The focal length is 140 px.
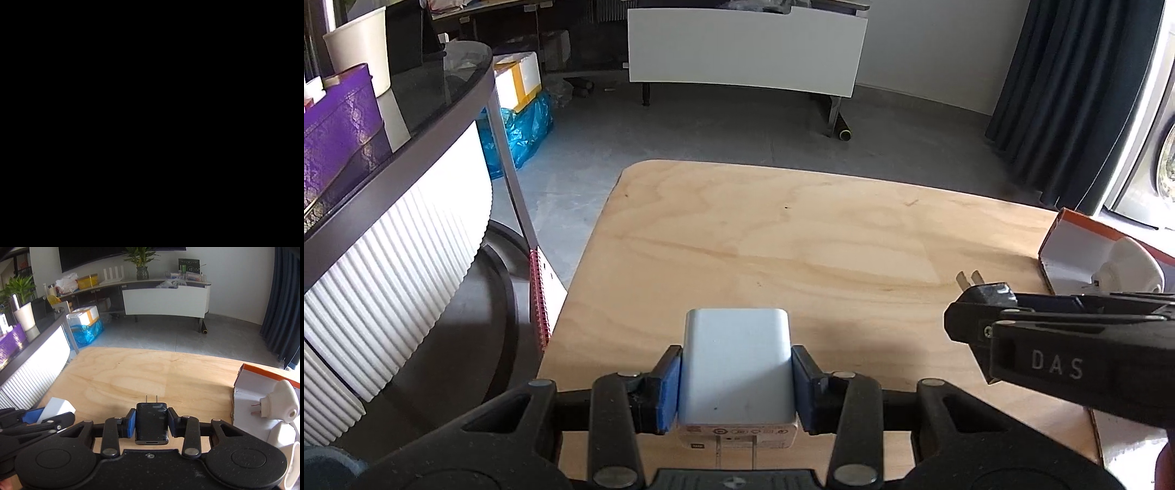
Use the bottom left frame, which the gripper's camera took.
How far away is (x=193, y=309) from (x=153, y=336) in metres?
0.383

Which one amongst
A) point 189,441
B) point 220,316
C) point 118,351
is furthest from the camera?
point 220,316

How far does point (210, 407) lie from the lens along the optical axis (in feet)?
0.591

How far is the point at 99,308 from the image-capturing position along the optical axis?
1.113 metres

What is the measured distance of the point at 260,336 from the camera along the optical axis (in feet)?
3.443

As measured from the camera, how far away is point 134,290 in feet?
2.712

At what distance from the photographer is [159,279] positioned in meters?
0.895

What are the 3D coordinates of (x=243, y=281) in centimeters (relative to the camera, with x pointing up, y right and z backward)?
(90.8, 87.0, -85.3)

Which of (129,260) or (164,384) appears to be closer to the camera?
(164,384)

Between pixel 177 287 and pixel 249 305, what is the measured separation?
0.870 m

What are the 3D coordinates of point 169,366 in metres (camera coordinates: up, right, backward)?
(0.020, 0.032, -0.246)

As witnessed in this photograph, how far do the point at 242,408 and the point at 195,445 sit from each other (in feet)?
0.511

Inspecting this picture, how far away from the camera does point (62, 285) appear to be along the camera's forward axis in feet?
2.983

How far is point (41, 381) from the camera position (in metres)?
0.384

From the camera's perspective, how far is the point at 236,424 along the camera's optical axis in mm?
154

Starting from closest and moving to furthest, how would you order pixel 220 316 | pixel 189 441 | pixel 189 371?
1. pixel 189 441
2. pixel 189 371
3. pixel 220 316

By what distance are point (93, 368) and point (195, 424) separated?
0.227 metres

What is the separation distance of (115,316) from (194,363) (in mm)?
1337

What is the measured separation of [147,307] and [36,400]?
882 millimetres

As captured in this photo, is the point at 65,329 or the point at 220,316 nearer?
the point at 65,329

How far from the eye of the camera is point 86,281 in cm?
100.7

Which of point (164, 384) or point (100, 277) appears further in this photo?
point (100, 277)

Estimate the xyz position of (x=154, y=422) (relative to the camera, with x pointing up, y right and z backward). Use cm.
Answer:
(-3.9, 0.4, -11.9)
